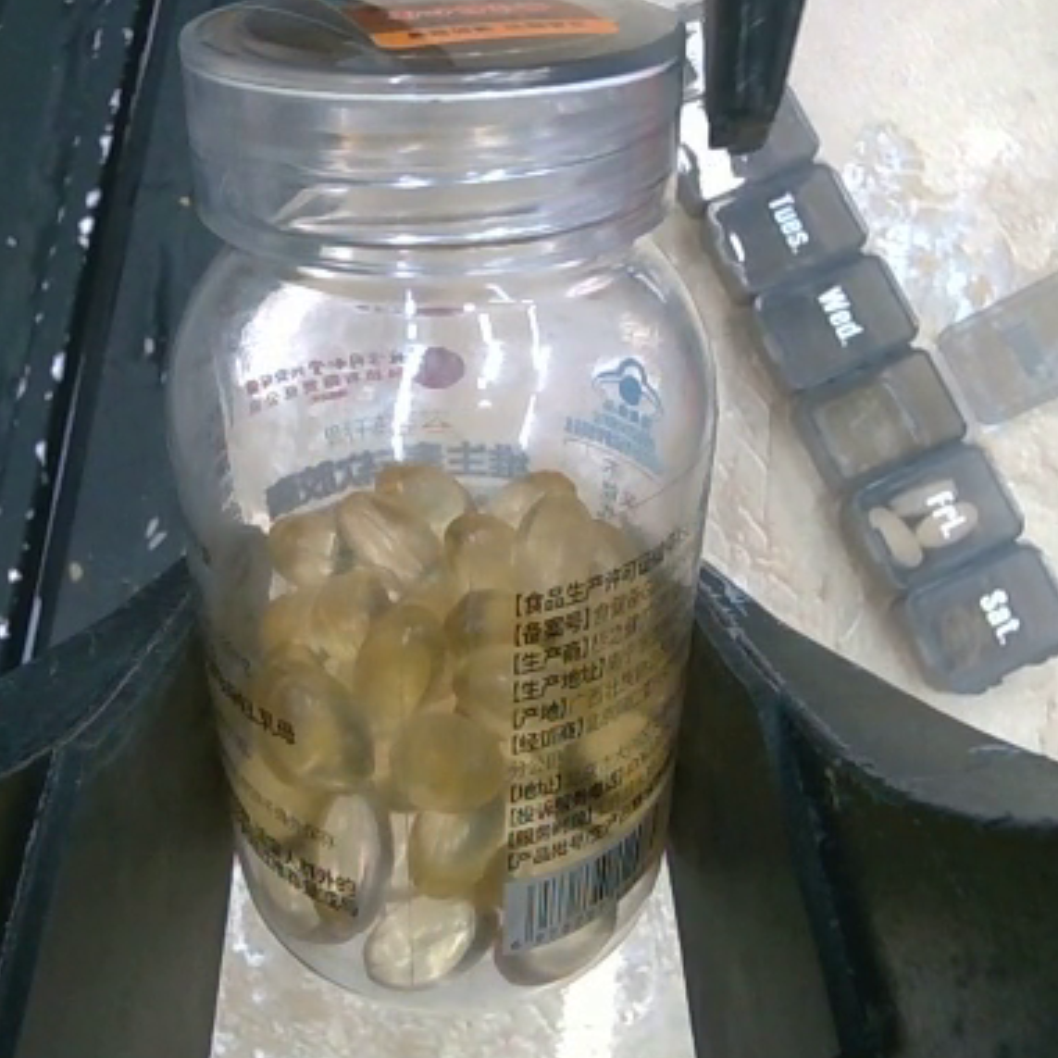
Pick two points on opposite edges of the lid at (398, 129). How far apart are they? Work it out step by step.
Actual size ≈ 3.6 cm
Edge pixels: (191, 134), (675, 123)
Size in pixels = √((675 - 191)² + (134 - 123)²) = 484 px
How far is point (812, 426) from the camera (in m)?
0.29
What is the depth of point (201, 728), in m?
0.11
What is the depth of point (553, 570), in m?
0.09
